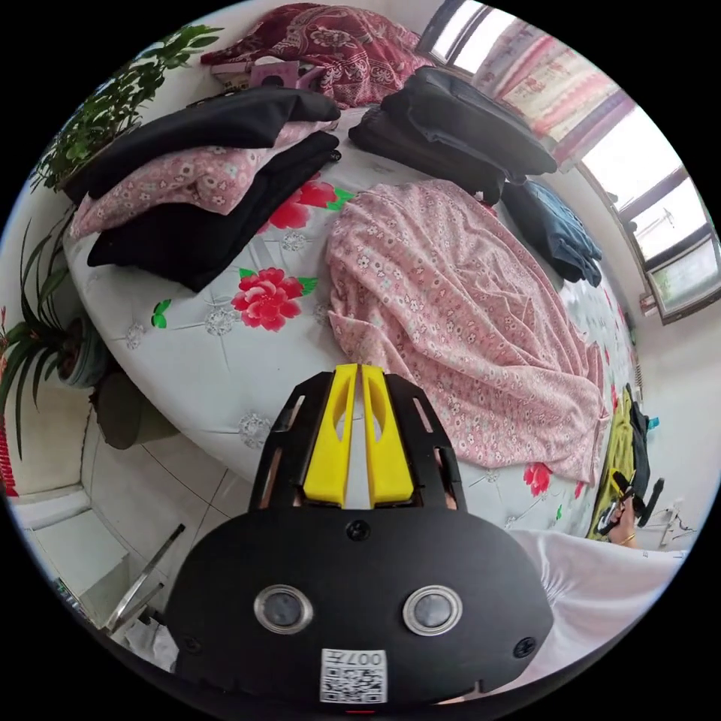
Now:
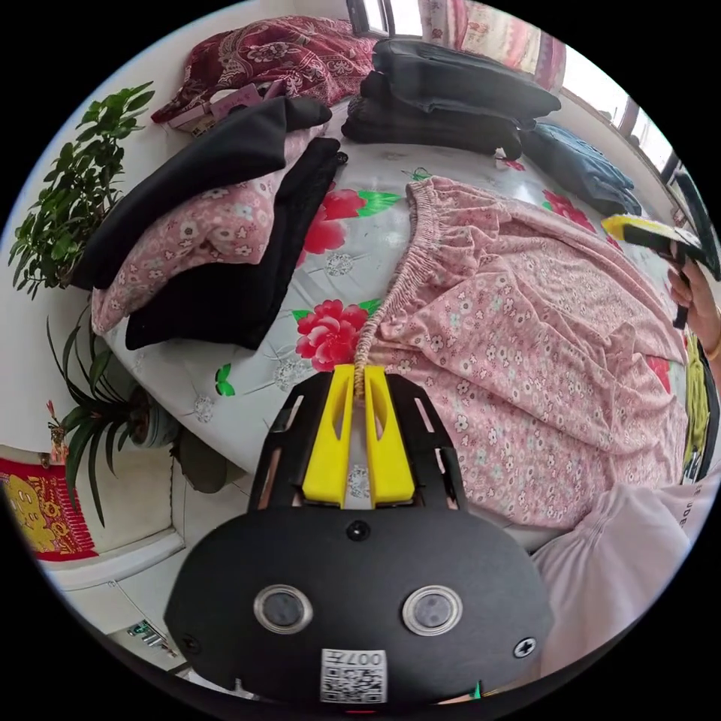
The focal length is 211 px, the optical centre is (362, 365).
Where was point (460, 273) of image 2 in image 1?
moved
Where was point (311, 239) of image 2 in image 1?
[278, 214]
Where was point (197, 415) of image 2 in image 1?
[126, 341]
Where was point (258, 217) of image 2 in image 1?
[239, 178]
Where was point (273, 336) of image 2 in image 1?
[216, 285]
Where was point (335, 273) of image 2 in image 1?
[287, 248]
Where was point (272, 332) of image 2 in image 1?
[216, 281]
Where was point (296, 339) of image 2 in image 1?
[234, 293]
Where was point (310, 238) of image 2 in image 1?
[278, 213]
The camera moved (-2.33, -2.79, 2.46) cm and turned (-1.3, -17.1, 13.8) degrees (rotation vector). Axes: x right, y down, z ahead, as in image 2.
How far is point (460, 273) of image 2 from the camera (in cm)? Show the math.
Same point in image 1: it moved, so can't triangulate
Depth ≈ 16.4 cm
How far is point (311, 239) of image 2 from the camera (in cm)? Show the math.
Same point in image 1: (278, 214)
Lens distortion: too large to triangulate
Depth ≈ 21.7 cm
